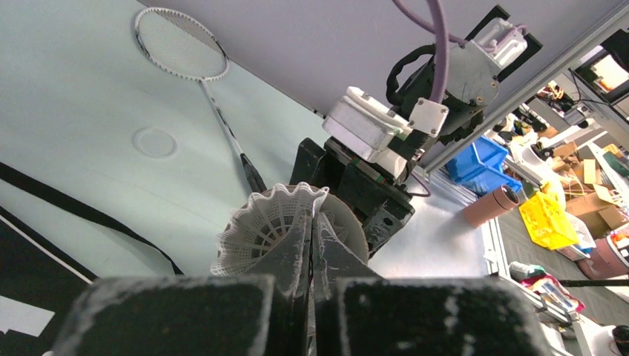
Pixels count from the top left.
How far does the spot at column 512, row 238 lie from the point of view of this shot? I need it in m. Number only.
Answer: 3.021
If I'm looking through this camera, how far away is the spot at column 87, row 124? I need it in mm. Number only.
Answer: 509
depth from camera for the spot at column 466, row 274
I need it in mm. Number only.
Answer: 777
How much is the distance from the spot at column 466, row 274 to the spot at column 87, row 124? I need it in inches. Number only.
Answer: 33.3
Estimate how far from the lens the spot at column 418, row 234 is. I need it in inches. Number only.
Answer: 30.4
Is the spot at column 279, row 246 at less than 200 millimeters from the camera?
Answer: yep
